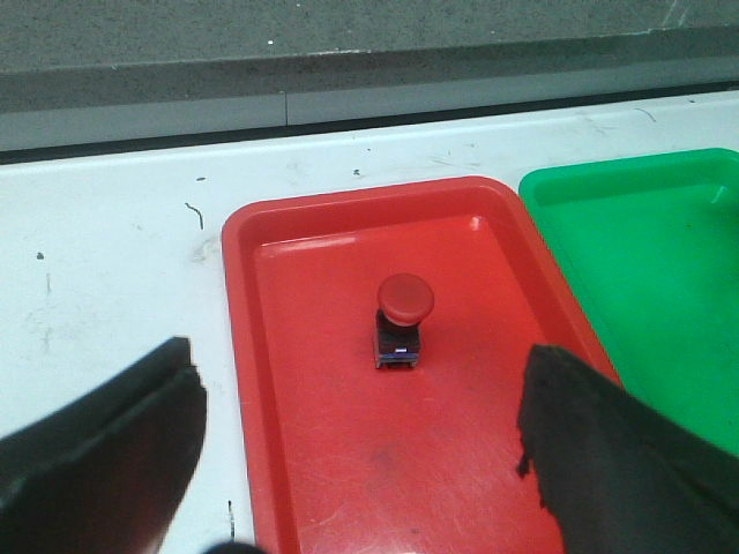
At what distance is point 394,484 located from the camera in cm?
37.0

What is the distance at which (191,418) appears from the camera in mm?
97

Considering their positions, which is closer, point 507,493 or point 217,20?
point 507,493

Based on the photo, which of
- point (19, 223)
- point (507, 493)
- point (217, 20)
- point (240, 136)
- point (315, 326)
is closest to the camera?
point (507, 493)

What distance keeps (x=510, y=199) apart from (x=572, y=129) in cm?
17.6

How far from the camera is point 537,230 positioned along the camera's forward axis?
487 millimetres

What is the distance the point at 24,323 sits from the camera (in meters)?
0.423

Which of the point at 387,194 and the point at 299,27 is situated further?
the point at 299,27

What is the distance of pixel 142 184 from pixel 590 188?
0.420 metres

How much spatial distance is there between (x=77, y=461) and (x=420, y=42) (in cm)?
52.0

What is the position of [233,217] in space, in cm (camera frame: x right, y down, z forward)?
(-11.2, -2.8, 46.5)

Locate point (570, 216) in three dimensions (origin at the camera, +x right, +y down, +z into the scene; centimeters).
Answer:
(18.9, -3.3, 53.7)

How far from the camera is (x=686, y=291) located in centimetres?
49.1

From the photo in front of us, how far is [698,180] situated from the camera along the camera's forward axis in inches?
22.66

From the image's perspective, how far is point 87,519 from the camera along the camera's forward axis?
7.2 centimetres

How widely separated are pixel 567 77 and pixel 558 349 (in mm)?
585

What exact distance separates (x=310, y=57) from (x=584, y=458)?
1.553ft

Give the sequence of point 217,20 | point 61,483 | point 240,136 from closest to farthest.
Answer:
point 61,483
point 217,20
point 240,136

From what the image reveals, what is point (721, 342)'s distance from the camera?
0.461m

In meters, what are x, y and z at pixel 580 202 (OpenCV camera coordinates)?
(0.203, -0.047, 0.549)

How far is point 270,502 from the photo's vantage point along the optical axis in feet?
1.102

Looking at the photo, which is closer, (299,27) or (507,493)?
(507,493)

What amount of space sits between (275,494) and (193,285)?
185mm
